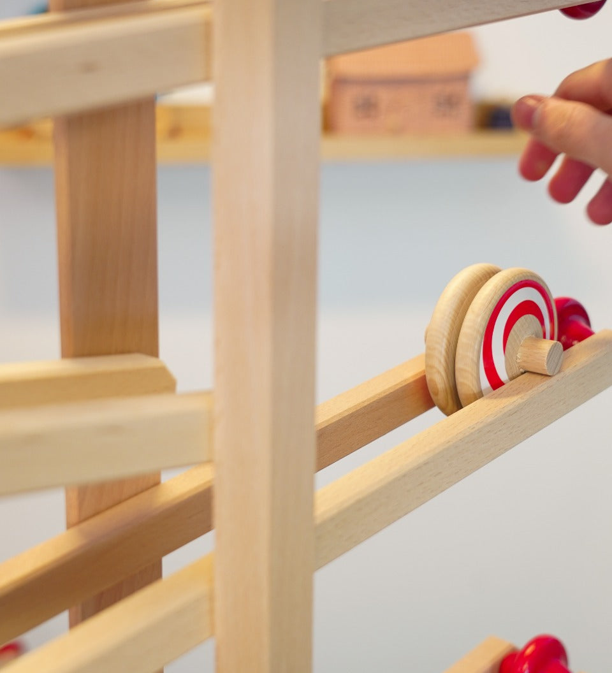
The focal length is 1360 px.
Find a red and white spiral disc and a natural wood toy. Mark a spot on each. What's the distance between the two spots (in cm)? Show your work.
Red and white spiral disc: pixel (498, 327), depth ≈ 56.7 cm
Natural wood toy: pixel (496, 332), depth ≈ 56.7 cm
Difference across the image ≈ 0.2 cm
Depth difference = 56.7 − 56.7 = 0.0 cm
Total distance = √(difference across the image² + depth difference²) = √(0.2² + 0.0²) = 0.2 cm
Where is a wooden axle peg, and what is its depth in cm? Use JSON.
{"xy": [540, 356], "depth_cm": 56.3}
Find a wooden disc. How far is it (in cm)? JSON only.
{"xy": [451, 334], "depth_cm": 56.9}
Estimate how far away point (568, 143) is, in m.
0.568
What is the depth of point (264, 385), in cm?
42.5
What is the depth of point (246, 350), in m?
0.425
